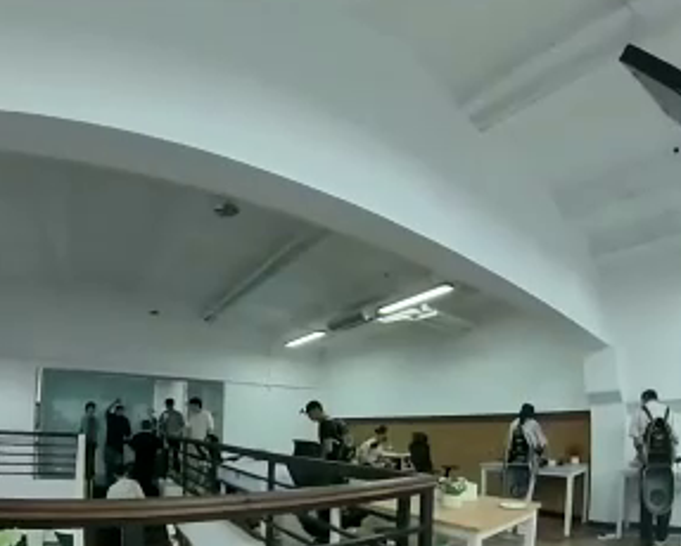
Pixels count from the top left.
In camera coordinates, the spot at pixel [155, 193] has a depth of 133 in.
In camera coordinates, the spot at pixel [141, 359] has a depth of 207 in.
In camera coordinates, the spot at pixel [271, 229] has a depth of 166 in.
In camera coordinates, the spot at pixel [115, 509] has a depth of 28 in.
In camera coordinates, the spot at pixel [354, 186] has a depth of 65 in.
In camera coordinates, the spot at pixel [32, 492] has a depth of 141 in.
